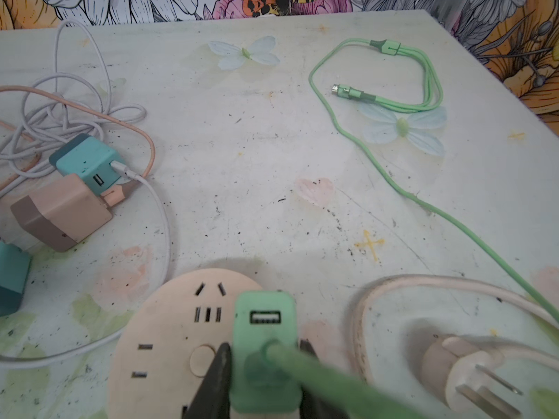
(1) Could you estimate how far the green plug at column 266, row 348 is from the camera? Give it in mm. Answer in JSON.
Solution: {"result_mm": 83}
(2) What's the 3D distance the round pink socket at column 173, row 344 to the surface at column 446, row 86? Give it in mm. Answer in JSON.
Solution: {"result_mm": 410}
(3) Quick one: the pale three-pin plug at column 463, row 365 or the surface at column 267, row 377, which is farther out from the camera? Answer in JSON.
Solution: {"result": "pale three-pin plug at column 463, row 365"}
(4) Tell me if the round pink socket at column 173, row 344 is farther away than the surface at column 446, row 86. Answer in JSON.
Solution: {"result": false}
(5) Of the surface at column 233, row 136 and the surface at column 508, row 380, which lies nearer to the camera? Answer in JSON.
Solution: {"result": "surface at column 508, row 380"}
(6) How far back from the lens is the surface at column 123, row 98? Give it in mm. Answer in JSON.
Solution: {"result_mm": 289}
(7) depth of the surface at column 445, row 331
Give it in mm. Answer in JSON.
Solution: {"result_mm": 167}
